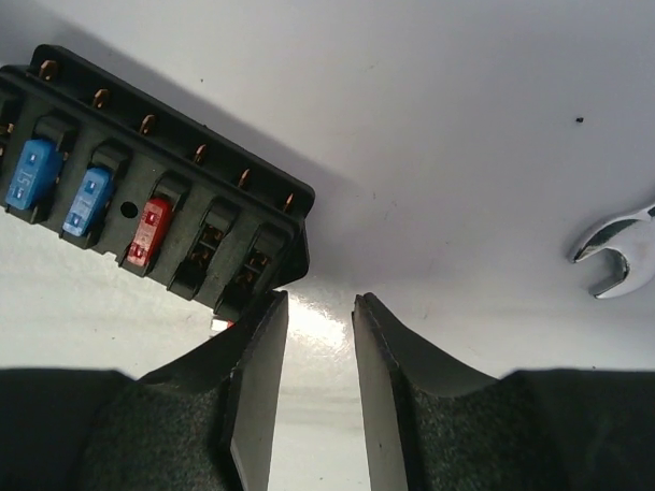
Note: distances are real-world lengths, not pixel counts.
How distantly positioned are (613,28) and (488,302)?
3.90 inches

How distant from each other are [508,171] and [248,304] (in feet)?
0.323

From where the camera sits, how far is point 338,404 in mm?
182

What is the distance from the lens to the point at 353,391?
179 mm

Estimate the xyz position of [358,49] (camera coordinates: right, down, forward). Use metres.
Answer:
(0.010, -0.061, 0.132)

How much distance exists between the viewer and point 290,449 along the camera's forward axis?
191mm

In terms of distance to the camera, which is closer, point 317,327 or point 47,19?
point 47,19

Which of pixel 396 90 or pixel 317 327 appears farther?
pixel 317 327

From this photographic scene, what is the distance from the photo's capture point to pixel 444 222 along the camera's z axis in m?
0.152

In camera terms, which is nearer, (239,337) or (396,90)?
(239,337)

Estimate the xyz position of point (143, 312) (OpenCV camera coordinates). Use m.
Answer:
(-0.072, 0.026, 0.165)

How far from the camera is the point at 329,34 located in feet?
0.429

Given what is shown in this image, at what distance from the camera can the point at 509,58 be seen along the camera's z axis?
13.3cm

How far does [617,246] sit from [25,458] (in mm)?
176

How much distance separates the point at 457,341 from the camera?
0.170 meters

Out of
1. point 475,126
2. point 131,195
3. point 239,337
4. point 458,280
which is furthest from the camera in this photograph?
point 458,280

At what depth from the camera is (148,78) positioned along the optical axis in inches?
5.31

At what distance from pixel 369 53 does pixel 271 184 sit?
2.02 inches

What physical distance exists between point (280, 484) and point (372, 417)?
0.126 m

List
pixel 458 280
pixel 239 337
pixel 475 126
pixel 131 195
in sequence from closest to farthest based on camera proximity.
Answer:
pixel 239 337, pixel 131 195, pixel 475 126, pixel 458 280

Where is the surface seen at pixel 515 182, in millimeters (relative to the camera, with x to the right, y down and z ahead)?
(66, -22, 147)

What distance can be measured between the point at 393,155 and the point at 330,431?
4.85 inches

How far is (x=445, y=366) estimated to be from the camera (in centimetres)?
8.1
